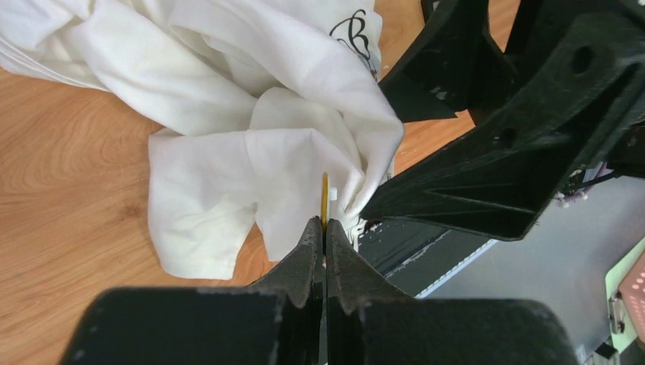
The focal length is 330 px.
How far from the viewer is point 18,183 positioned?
0.778ft

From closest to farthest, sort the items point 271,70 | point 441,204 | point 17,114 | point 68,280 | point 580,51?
point 580,51, point 441,204, point 271,70, point 17,114, point 68,280

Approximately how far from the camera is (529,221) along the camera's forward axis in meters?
0.15

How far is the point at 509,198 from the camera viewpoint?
0.489 feet

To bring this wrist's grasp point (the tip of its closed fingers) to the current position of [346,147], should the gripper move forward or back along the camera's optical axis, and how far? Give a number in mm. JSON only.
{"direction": "forward", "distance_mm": 31}

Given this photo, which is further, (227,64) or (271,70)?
(227,64)

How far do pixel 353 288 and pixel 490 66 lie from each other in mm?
152

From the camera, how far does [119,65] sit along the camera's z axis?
20.9 cm

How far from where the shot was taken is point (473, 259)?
44.4 centimetres

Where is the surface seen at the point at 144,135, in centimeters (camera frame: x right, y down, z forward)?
(-14.9, -4.0, 26.4)

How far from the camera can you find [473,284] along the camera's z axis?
456mm

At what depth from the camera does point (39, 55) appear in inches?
8.17

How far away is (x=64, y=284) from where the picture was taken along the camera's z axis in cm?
26.1

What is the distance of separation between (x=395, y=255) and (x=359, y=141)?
0.24 metres

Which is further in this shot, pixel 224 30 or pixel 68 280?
pixel 68 280

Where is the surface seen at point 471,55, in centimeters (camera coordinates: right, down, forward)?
(8.0, -7.3, 18.2)

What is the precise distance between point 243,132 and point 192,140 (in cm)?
4.4

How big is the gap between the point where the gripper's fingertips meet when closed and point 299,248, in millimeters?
44

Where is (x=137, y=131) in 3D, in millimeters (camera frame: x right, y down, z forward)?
(-153, -43, 261)

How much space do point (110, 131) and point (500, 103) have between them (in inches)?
10.72

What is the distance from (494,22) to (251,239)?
37.0 centimetres

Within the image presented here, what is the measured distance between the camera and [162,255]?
26.6 cm

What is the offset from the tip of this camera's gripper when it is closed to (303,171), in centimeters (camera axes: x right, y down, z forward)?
(-1.4, -2.6, 4.9)

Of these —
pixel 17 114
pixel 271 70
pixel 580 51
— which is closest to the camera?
pixel 580 51

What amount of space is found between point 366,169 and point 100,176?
0.714ft

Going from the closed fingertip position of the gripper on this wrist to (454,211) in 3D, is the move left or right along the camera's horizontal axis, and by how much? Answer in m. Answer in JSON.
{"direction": "right", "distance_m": 0.066}
